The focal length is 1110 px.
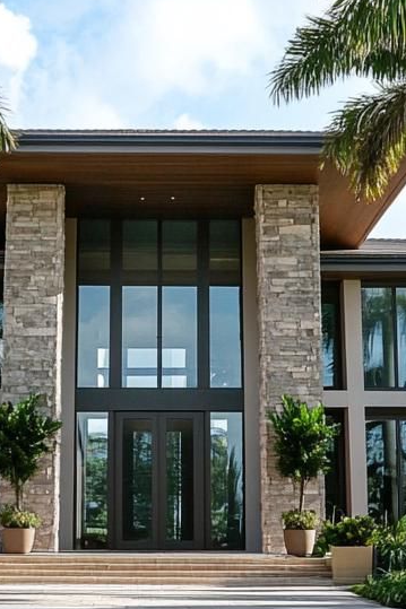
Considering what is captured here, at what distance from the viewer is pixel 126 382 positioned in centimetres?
2193

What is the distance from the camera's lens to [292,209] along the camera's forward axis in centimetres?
2109

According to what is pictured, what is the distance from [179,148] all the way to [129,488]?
22.2 feet

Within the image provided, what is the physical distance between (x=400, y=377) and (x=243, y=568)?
24.7 feet

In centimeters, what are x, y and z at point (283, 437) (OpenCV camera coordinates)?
(141, 235, 1960)

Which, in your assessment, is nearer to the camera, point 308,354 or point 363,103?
point 363,103

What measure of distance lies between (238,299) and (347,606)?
9.91m

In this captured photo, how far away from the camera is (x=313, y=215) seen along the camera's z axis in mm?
21111

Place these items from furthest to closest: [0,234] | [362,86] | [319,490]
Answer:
[0,234], [319,490], [362,86]

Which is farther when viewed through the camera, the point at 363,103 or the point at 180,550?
the point at 180,550

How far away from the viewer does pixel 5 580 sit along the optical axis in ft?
57.0

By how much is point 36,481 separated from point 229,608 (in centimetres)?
726

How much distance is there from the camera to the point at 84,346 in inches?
871

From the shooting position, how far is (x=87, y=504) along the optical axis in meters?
21.3

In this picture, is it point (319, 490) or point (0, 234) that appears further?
point (0, 234)

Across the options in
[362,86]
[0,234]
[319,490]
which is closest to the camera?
[362,86]

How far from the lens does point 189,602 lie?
45.5 feet

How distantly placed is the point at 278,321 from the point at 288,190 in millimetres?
2492

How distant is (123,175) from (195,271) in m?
3.25

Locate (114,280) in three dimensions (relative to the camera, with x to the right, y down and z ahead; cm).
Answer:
(-179, -48, 2245)

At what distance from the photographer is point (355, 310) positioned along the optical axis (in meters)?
23.9

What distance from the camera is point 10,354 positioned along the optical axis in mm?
20279

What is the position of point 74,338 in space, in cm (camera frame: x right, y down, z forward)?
(-258, 68, 2208)
